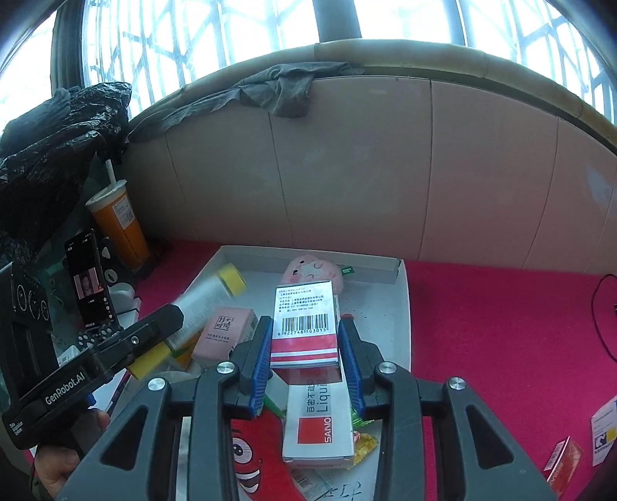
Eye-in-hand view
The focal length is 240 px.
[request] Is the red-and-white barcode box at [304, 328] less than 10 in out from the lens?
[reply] Yes
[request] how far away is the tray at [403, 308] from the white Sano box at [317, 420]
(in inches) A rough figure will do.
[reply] 6
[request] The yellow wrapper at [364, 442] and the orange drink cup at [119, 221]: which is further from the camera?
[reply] orange drink cup
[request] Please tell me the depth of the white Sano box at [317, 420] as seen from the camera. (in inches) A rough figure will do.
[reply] 5
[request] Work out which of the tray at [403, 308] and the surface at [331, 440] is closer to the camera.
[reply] surface at [331, 440]
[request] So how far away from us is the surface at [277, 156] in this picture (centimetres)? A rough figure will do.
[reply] 29
